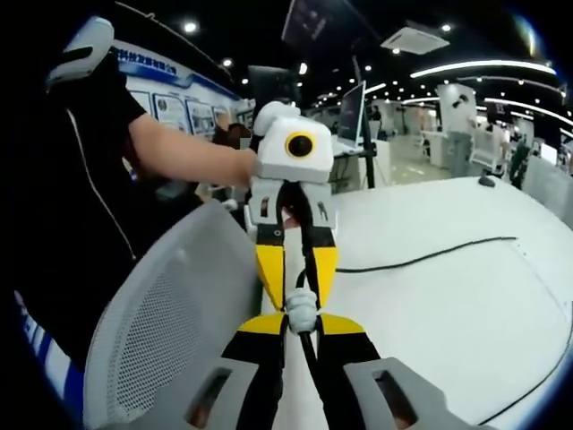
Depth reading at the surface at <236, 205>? 1304 millimetres from the camera.
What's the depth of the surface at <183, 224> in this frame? The depth is 269 millimetres.
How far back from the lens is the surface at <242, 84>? Looks like 3492 millimetres.
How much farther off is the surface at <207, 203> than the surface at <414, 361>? Something like 185 millimetres.
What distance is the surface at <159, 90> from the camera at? 1329 millimetres or so.
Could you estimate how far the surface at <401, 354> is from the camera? About 164 millimetres.
